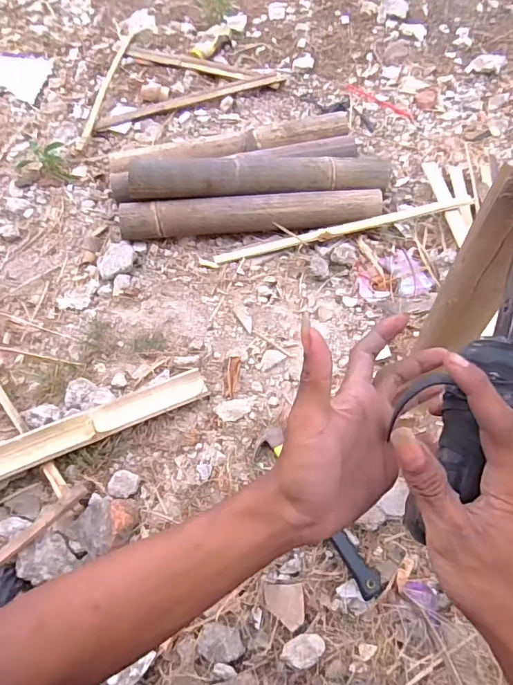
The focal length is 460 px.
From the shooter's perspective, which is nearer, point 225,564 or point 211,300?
point 225,564

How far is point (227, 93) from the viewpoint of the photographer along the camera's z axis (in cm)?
123.7

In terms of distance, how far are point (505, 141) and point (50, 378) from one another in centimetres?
113.8

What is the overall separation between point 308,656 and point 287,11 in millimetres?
1660

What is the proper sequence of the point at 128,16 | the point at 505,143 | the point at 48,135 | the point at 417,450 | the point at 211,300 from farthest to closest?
the point at 128,16, the point at 48,135, the point at 505,143, the point at 211,300, the point at 417,450

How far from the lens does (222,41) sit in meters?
1.36

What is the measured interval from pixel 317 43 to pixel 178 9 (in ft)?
1.63

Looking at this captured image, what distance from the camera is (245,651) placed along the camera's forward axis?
0.60m

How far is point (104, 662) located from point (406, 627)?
1.521 ft

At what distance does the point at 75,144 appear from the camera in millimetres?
1170

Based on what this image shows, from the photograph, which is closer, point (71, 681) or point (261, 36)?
point (71, 681)

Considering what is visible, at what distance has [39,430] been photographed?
725mm

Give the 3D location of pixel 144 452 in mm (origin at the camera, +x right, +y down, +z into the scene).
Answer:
(-181, 178, 742)

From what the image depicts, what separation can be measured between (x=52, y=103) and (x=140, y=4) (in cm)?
52.7

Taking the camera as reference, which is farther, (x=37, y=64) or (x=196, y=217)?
(x=37, y=64)

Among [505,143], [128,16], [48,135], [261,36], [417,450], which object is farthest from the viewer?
[128,16]

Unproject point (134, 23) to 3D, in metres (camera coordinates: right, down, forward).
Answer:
(-0.390, -1.016, 1.470)

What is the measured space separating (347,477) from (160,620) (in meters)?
0.14

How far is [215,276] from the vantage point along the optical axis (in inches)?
36.77

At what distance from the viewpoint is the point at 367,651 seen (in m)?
0.59

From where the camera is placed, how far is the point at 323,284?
0.92 metres

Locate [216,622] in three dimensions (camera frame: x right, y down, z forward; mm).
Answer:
(-54, 372, 613)

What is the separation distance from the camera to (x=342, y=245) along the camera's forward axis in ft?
3.05
